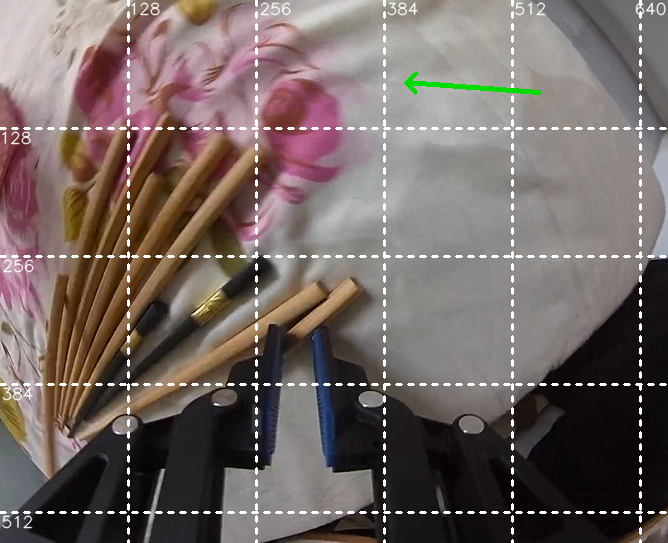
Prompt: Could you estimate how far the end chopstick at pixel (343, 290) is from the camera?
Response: ~4.8 inches

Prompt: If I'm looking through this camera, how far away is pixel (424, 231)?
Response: ~4.6 inches

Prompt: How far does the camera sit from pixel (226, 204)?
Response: ~4.6 inches

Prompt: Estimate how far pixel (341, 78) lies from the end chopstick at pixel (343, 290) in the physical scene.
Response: ~3.1 inches

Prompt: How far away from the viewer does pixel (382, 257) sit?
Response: ~4.8 inches

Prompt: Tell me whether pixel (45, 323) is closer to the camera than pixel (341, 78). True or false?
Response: false

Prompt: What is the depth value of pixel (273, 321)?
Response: ~5.0 inches

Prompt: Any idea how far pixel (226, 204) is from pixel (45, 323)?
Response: ~6.4 inches

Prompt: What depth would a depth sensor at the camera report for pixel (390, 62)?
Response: ~3.9 inches

